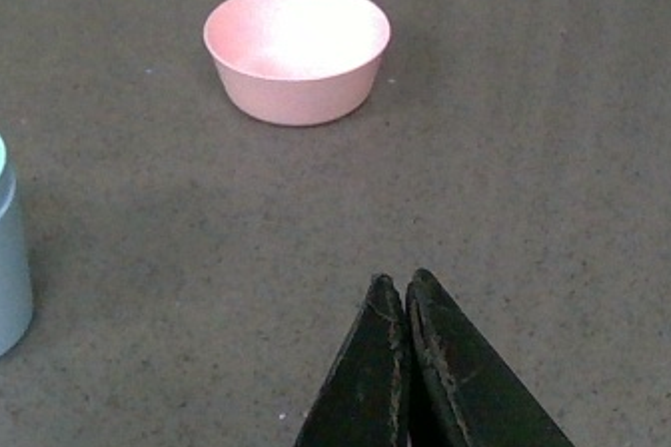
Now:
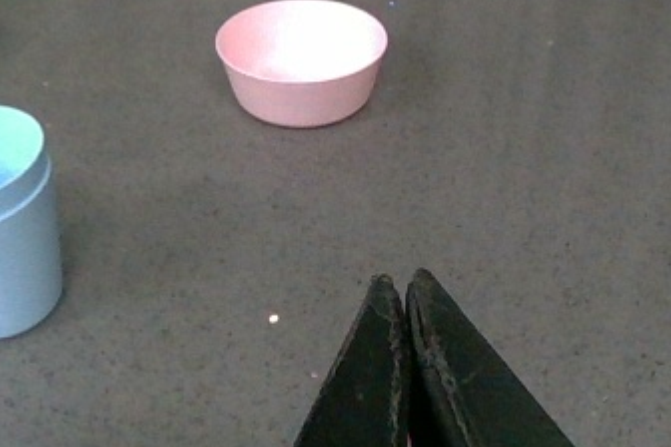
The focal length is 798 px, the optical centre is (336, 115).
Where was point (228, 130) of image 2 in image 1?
[218, 128]
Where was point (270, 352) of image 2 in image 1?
[259, 388]
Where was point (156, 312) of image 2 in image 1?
[136, 339]
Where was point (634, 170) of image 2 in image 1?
[654, 178]
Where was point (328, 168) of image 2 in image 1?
[325, 173]
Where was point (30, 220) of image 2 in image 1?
out of view
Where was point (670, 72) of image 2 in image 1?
out of view
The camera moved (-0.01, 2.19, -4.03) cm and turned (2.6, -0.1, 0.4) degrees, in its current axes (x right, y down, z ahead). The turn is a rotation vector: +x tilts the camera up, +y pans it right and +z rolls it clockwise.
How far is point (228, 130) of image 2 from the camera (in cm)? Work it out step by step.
Match in image 1: (218, 128)
Lens distortion: small
Without the rotation = (218, 128) rotated by (-2.6, 0.1, -0.4) degrees = (219, 165)
Disparity in y = 165 - 130 = 35 px
Pixels from centre = 165 - 115 = 50 px
Depth = (focal length * move down - pixels from centre * move ahead) / disparity = (798 * 2.19 - 50 * (-4.03)) / 35 = (1747.62 - (-201.5)) / 35 = 1949.12 / 35 = 55.7 cm
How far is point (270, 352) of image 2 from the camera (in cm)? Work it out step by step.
Match in image 1: (259, 388)
Lens distortion: small
Without the rotation = (259, 388) rotated by (-2.6, 0.1, -0.4) degrees = (261, 430)
Disparity in y = 430 - 352 = 78 px
Pixels from centre = 430 - 115 = 315 px
Depth = (focal length * move down - pixels from centre * move ahead) / disparity = (798 * 2.19 - 315 * (-4.03)) / 78 = (1747.62 - (-1269.45)) / 78 = 3017.07 / 78 = 38.7 cm
